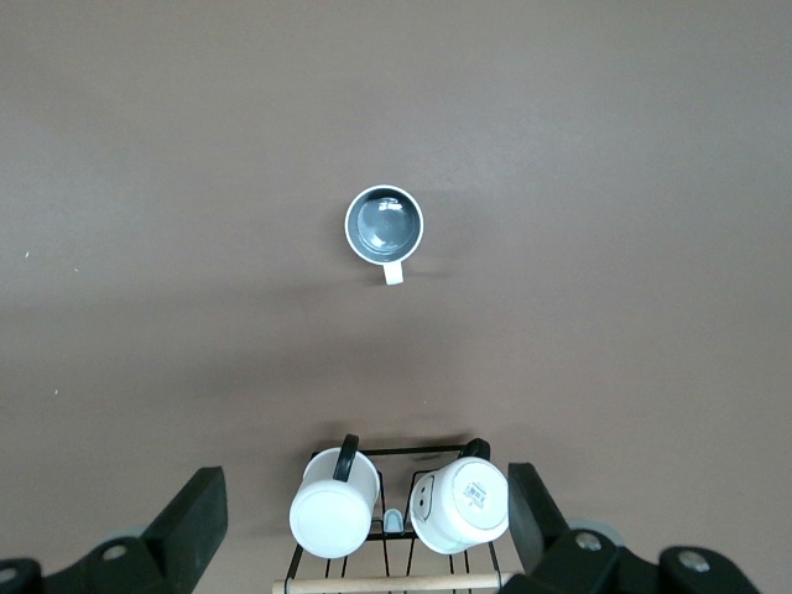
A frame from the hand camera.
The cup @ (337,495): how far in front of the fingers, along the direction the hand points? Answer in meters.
0.318 m

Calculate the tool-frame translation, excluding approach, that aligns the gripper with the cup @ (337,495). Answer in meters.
left: 0.051 m, then down: 0.184 m

